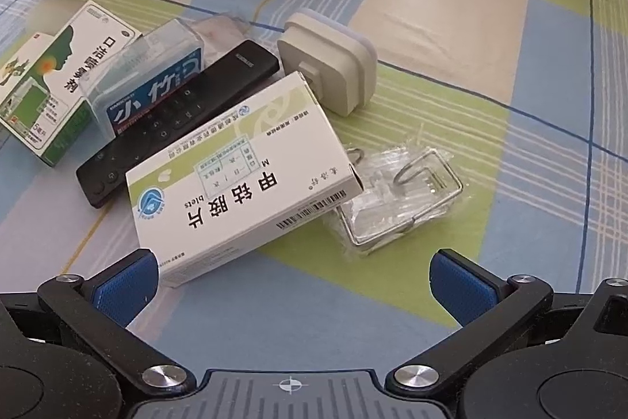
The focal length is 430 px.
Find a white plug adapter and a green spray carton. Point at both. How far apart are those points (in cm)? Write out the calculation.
White plug adapter: pixel (332, 64), depth ≈ 25.1 cm
Green spray carton: pixel (58, 81), depth ≈ 26.5 cm
Gap across the image ≈ 18.6 cm
Depth gap = 26.5 - 25.1 = 1.4 cm
Straight-line distance = sqrt(gap across the image^2 + depth gap^2) = sqrt(18.6^2 + 1.4^2) = 18.7 cm
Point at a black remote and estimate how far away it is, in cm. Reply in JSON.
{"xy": [181, 119], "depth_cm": 26.7}
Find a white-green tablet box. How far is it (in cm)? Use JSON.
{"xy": [241, 194], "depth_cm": 21.3}
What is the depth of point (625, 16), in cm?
36.1
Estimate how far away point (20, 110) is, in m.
0.254
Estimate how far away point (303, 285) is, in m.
0.232
